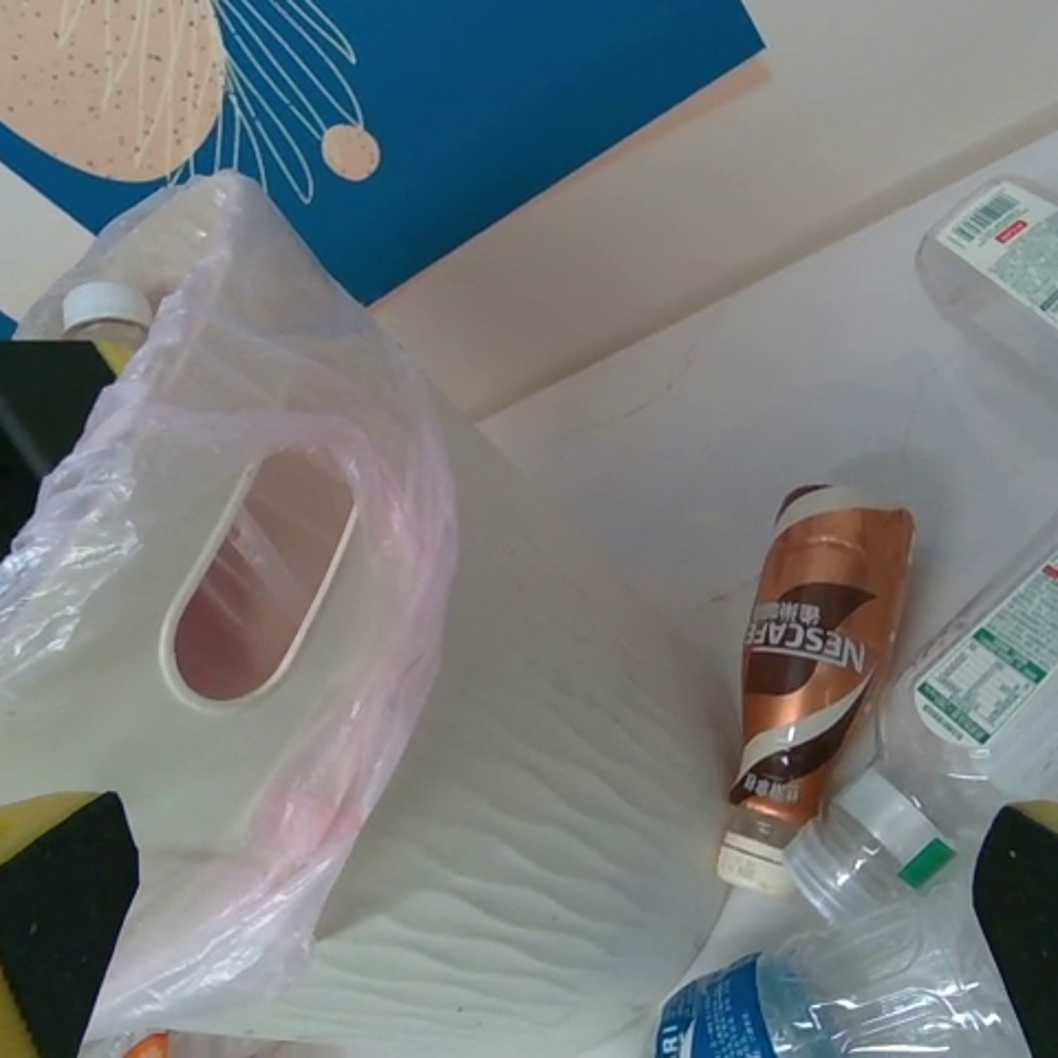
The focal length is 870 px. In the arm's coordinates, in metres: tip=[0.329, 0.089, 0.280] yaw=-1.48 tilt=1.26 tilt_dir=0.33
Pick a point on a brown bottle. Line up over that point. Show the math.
Brown bottle: at (823, 627)
Going straight down, the gripper lands: below the image
Offset right in the image ~ -0.028 m
Offset up in the image ~ 0.156 m
Image right, in the arm's axes = (cos(yaw), sin(yaw)) = (cos(-1.48), sin(-1.48)) = (0.091, -0.996)
Image up, in the arm's axes = (-sin(yaw), cos(yaw)) = (0.996, 0.091)
Move = offset right * image right + offset up * image up = -0.028 * (0.091, -0.996) + 0.156 * (0.996, 0.091) = (0.153, 0.042) m
Goal = tip + move = (0.329, 0.089) + (0.153, 0.042) = (0.482, 0.131) m
Distance to move = sqrt(0.153**2 + 0.042**2) = 0.159 m
Lined up before moving (within 0.02 m)? 0.159 >= 0.02, so no
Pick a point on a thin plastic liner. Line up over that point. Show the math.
Thin plastic liner: at (221, 924)
Going straight down, the gripper lands: below the image
Offset right in the image ~ -0.129 m
Offset up in the image ~ 0.024 m
Image right, in the arm's axes = (cos(yaw), sin(yaw)) = (cos(-1.48), sin(-1.48)) = (0.091, -0.996)
Image up, in the arm's axes = (-sin(yaw), cos(yaw)) = (0.996, 0.091)
Move = offset right * image right + offset up * image up = -0.129 * (0.091, -0.996) + 0.024 * (0.996, 0.091) = (0.012, 0.131) m
Goal = tip + move = (0.329, 0.089) + (0.012, 0.131) = (0.341, 0.220) m
Distance to move = sqrt(0.012**2 + 0.131**2) = 0.132 m
Lined up before moving (within 0.02 m)? 0.132 >= 0.02, so no
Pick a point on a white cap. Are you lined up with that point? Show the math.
White cap: at (89, 303)
Going straight down, the gripper lands: below the image
Offset right in the image ~ -0.197 m
Offset up in the image ~ 0.240 m
Image right, in the arm's axes = (cos(yaw), sin(yaw)) = (cos(-1.48), sin(-1.48)) = (0.091, -0.996)
Image up, in the arm's axes = (-sin(yaw), cos(yaw)) = (0.996, 0.091)
Move = offset right * image right + offset up * image up = -0.197 * (0.091, -0.996) + 0.240 * (0.996, 0.091) = (0.221, 0.218) m
Goal = tip + move = (0.329, 0.089) + (0.221, 0.218) = (0.550, 0.307) m
Distance to move = sqrt(0.221**2 + 0.218**2) = 0.310 m
Lined up (within 0.02 m)? 0.310 >= 0.02, so no
